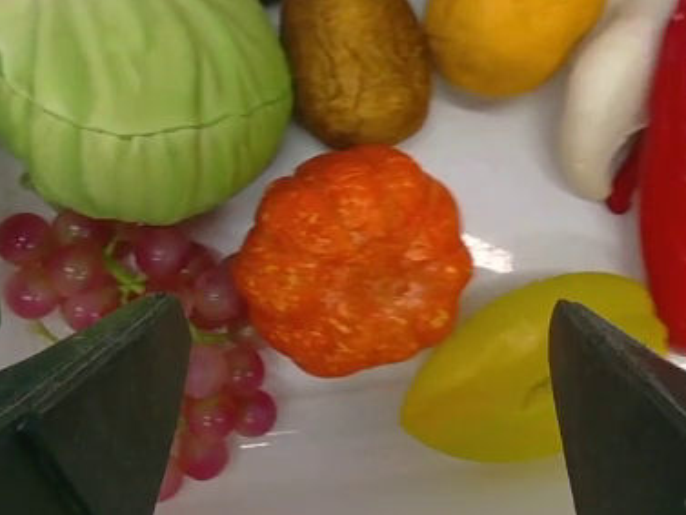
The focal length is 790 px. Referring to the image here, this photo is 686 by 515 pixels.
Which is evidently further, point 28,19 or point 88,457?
point 28,19

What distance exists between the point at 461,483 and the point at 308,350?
8.6 centimetres

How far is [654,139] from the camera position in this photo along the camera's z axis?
26.0 cm

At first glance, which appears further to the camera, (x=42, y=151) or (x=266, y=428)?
(x=266, y=428)

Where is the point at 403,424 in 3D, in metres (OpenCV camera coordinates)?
(0.022, 0.059, 0.280)

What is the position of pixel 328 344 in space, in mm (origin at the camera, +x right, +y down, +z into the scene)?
(-4, 27, 252)

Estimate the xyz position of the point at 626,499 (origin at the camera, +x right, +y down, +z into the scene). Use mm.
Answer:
(36, 30, 98)

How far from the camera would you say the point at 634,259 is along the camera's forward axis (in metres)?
0.30

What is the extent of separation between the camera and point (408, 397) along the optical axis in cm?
27.9

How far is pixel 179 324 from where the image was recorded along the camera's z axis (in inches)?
5.83

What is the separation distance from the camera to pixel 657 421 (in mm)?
87

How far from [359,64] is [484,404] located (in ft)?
0.41

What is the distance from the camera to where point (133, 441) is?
0.409ft

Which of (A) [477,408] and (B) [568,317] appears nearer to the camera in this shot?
(B) [568,317]

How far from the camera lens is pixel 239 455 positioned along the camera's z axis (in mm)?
306

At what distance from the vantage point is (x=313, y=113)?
0.28 meters

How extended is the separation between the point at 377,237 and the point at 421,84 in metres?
0.06

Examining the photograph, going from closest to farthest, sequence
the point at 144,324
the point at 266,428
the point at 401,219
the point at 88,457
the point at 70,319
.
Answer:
the point at 88,457 → the point at 144,324 → the point at 401,219 → the point at 70,319 → the point at 266,428

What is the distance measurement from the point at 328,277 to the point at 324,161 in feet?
0.13

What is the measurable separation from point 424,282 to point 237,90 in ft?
0.27

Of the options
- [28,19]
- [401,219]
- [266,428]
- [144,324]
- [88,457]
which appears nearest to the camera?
[88,457]

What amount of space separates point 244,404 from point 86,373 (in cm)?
18.8

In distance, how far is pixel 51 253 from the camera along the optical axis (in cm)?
27.0
